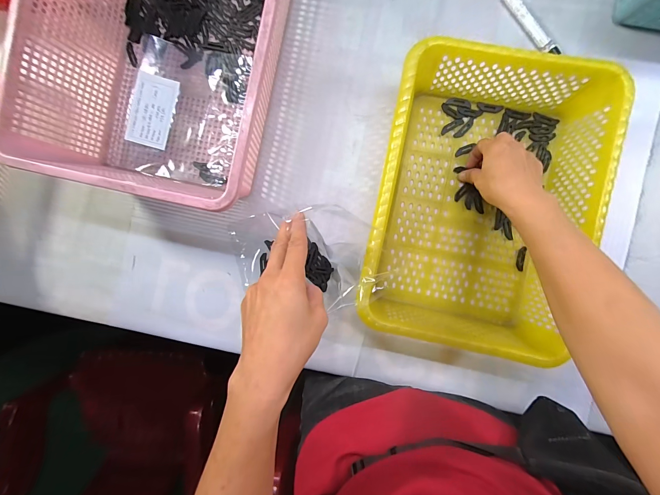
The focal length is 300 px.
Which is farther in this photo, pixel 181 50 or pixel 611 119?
pixel 181 50

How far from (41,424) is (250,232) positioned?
2.723 feet

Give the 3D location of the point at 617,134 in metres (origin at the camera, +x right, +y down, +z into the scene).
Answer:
(0.325, -0.128, 0.338)

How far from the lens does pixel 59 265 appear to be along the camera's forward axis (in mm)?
490

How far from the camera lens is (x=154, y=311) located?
47.3 cm

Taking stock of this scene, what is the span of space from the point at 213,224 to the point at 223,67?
0.24 metres

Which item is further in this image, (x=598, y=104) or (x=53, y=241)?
(x=53, y=241)

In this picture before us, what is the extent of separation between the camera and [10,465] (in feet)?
2.33

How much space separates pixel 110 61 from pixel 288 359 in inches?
21.41

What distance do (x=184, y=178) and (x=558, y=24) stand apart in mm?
589

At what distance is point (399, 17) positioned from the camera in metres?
0.44

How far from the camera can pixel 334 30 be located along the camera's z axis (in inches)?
17.79

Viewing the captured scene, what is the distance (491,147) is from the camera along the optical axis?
1.196ft

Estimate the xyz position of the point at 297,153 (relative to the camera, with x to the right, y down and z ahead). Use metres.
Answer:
(-0.049, -0.145, 0.459)

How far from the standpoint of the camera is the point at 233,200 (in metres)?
0.34

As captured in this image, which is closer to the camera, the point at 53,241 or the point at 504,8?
the point at 504,8

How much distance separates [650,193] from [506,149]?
247mm

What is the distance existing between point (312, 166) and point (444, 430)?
38.1 cm

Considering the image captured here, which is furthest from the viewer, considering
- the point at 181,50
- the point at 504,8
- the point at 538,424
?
the point at 181,50

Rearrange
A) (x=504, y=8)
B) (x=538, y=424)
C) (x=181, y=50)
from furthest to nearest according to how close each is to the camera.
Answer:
(x=181, y=50) → (x=504, y=8) → (x=538, y=424)

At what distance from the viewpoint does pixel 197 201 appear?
1.110ft

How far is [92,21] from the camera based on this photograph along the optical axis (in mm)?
432

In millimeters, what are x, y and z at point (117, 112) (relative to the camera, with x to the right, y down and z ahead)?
(-342, -218, 483)
